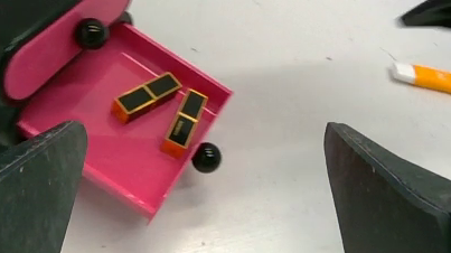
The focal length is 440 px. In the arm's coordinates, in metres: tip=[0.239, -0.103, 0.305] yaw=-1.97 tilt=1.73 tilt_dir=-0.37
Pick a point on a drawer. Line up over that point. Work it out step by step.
Drawer: at (93, 90)
Going straight down, the gripper lands: below the image
Offset right in the image ≈ -0.088 m
Offset up in the image ≈ 0.211 m
Image right, in the arm's axes = (cos(yaw), sin(yaw)) = (cos(-1.97), sin(-1.97)) = (-0.389, -0.921)
Image up, in the arm's axes = (-sin(yaw), cos(yaw)) = (0.921, -0.389)
Move = offset right * image right + offset up * image up = -0.088 * (-0.389, -0.921) + 0.211 * (0.921, -0.389) = (0.229, -0.001) m
New position = tip + move = (0.239, -0.103) + (0.229, -0.001) = (0.468, -0.104) m
Length of the move = sqrt(0.229^2 + (-0.001)^2) = 0.229 m
Lined up to begin with (within 0.02 m)? 0.229 >= 0.02, so no
